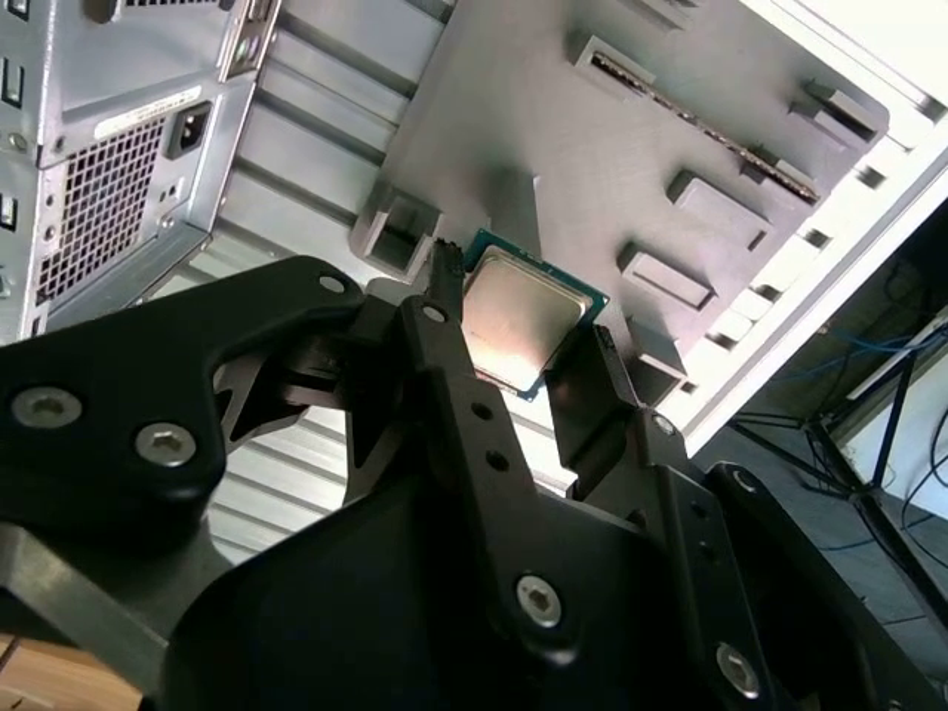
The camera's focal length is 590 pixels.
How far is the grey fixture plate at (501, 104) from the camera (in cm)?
31.8
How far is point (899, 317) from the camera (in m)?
1.291
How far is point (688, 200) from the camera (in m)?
0.309
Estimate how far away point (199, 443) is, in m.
0.067
